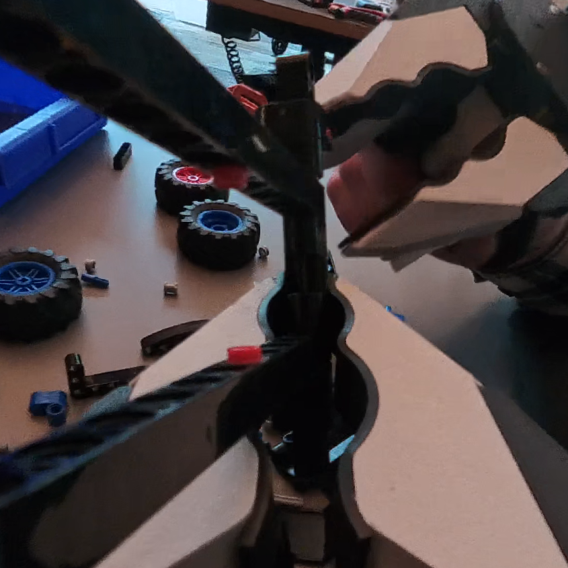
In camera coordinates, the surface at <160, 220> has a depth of 41.1 centimeters.
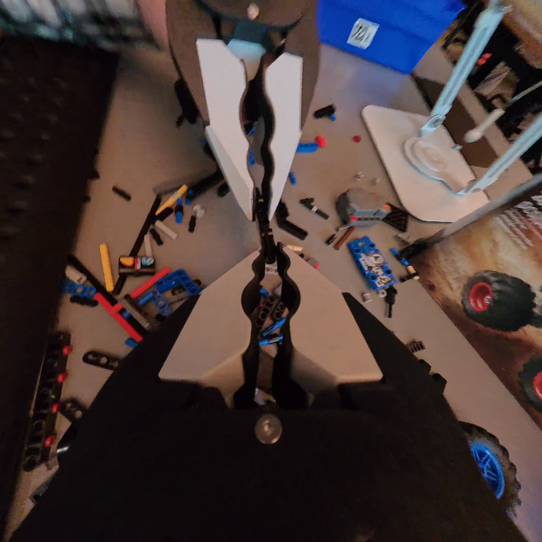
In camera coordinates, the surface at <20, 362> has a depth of 12.8 centimeters.
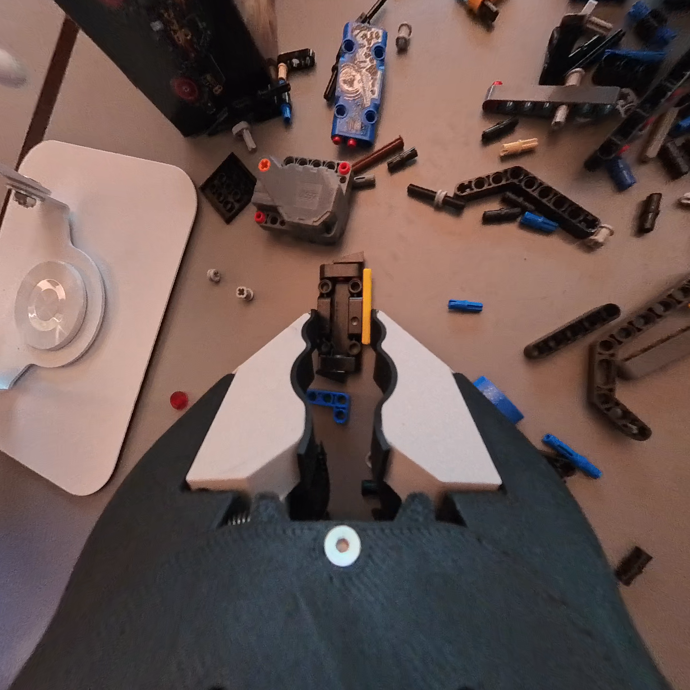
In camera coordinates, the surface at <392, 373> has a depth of 9.4 centimeters.
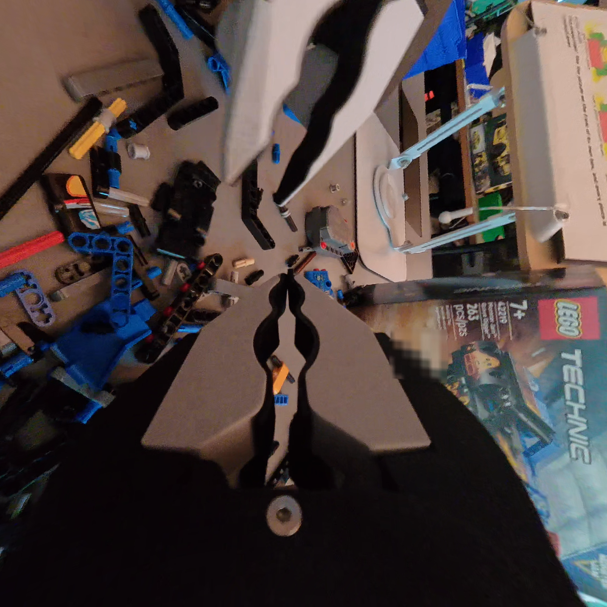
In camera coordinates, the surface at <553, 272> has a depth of 25.4 centimeters.
